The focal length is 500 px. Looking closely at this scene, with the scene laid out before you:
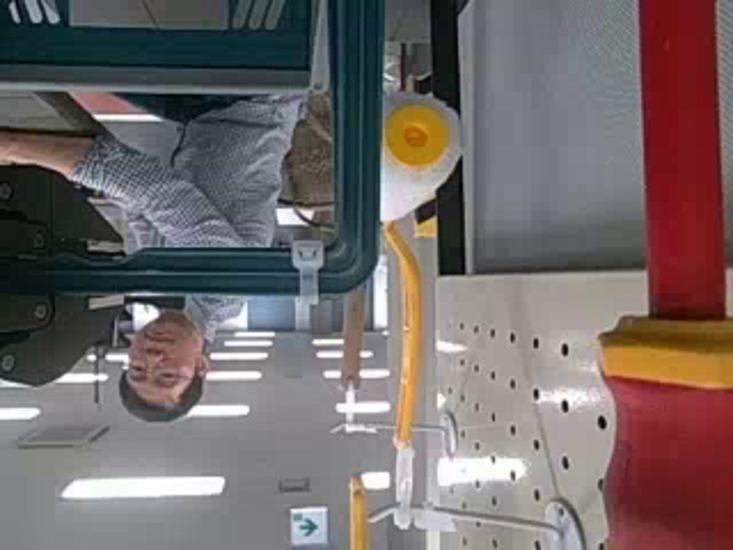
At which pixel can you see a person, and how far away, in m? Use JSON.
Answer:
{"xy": [179, 207], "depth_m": 0.929}

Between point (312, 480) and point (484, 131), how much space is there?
327.0cm

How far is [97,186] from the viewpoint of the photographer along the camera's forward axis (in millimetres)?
871

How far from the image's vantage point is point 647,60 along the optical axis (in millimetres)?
80

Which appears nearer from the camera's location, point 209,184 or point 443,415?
point 443,415

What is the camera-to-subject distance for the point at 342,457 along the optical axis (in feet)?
11.275

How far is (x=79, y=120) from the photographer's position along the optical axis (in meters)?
0.781

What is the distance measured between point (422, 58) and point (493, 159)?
1.830 m

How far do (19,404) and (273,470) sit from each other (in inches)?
92.38

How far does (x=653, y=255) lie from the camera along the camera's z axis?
7.8 centimetres

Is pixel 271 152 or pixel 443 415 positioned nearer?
pixel 443 415

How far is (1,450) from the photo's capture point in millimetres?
3448

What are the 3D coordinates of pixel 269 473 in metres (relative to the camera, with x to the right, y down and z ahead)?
(-0.670, 1.361, 3.337)

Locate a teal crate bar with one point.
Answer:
(134, 271)

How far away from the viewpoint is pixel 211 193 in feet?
3.651

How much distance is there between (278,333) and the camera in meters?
4.431

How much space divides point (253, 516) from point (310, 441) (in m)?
0.648

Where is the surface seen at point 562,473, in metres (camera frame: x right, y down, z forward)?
(0.101, 0.103, 0.265)

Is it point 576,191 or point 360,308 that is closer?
point 576,191
